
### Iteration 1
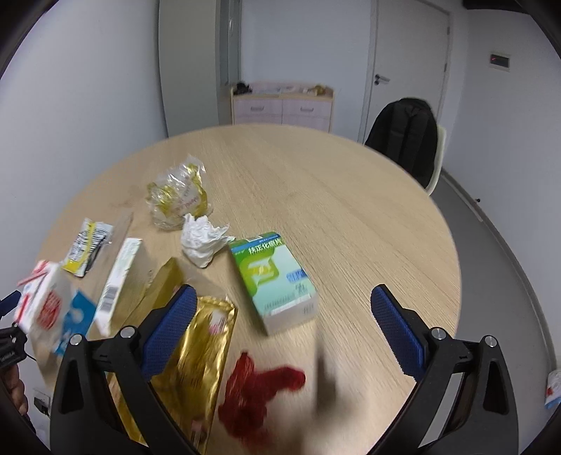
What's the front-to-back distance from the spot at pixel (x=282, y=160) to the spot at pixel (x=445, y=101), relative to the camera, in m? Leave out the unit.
1.212

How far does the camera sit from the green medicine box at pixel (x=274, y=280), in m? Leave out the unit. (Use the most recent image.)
0.167

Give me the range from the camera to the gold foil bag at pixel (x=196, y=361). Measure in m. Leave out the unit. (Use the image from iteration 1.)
0.145


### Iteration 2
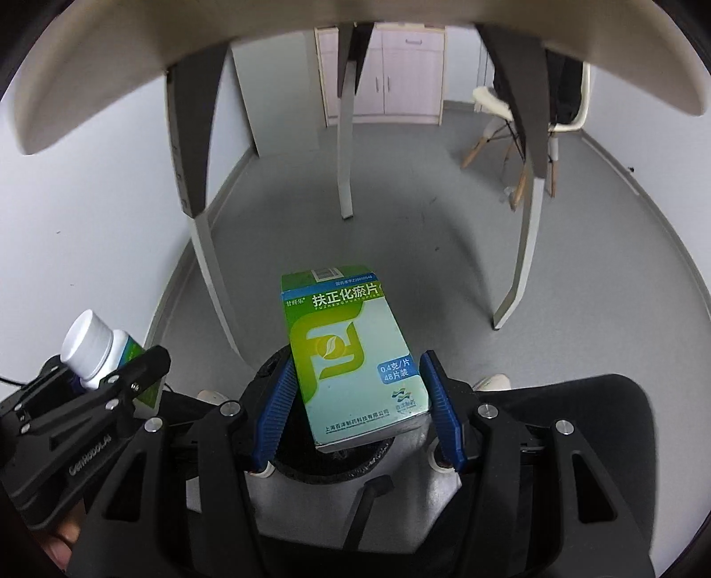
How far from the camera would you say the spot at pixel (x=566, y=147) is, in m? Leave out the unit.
1.544

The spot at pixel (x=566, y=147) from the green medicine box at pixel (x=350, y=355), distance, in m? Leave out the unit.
2.513

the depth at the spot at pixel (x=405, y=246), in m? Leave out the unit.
0.942


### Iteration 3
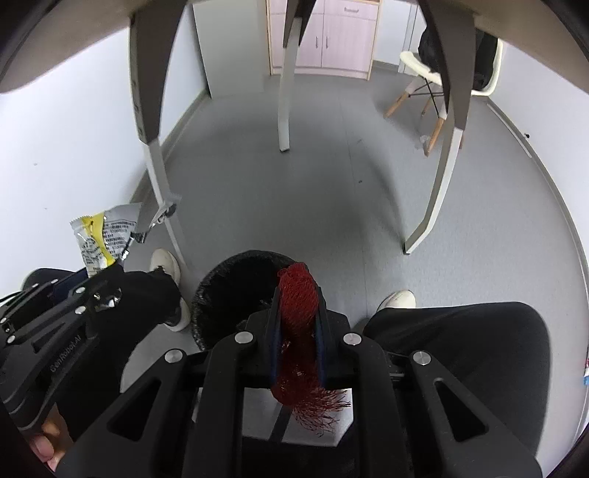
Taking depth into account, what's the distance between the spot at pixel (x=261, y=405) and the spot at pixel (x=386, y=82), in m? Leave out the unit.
2.176

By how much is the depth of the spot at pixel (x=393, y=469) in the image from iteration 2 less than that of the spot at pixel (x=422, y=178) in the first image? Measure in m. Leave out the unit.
0.343

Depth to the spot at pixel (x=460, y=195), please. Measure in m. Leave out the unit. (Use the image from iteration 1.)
1.839


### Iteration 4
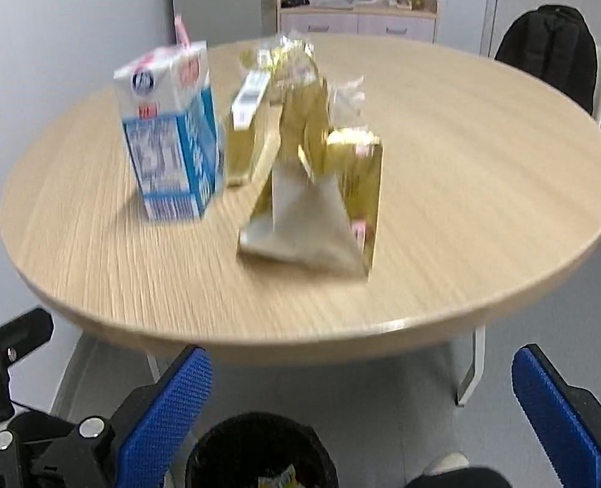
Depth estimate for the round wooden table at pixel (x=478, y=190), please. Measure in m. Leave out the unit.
0.255

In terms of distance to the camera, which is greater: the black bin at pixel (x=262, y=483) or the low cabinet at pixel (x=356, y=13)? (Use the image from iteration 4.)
low cabinet

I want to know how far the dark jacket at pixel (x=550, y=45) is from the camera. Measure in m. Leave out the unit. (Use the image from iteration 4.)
0.795


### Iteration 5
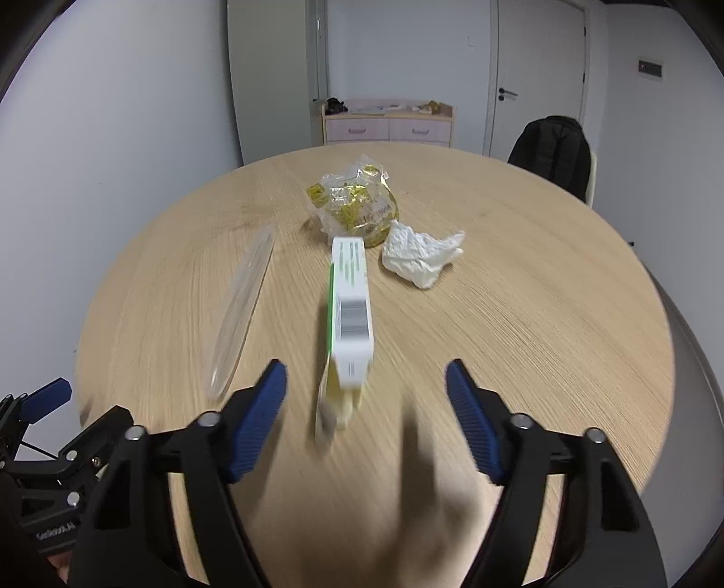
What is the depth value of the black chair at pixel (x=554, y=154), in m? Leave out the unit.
0.729

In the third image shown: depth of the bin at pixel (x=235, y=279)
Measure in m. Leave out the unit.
0.486


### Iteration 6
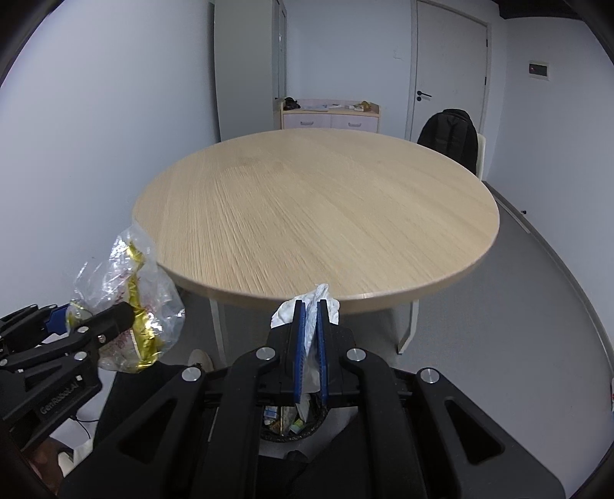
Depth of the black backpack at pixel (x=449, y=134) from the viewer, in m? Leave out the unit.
0.914

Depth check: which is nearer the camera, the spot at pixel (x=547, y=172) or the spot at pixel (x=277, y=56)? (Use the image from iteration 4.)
spot at pixel (x=547, y=172)

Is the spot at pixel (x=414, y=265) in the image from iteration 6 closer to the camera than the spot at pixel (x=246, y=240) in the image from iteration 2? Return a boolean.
true

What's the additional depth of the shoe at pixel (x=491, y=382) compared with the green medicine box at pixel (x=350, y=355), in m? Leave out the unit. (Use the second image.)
0.482

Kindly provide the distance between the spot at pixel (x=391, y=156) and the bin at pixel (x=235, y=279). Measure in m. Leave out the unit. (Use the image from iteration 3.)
0.894

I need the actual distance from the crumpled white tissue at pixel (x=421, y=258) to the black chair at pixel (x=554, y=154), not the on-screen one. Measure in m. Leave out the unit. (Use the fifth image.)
0.927

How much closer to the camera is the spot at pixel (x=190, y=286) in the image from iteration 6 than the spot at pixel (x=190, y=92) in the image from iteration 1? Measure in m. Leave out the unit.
0.816

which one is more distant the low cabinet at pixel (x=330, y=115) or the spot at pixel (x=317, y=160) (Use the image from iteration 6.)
low cabinet at pixel (x=330, y=115)

